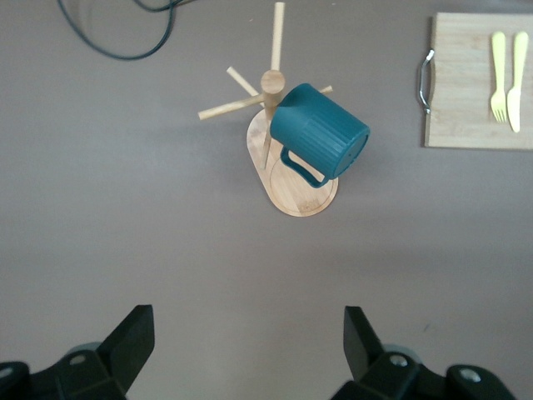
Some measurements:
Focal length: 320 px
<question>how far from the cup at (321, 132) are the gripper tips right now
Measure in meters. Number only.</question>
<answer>0.253</answer>
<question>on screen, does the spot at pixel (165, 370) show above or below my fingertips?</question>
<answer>below</answer>
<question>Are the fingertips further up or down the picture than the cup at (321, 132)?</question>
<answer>down</answer>
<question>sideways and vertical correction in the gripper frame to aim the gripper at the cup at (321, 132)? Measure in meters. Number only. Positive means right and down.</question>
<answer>0.068, -0.124</answer>
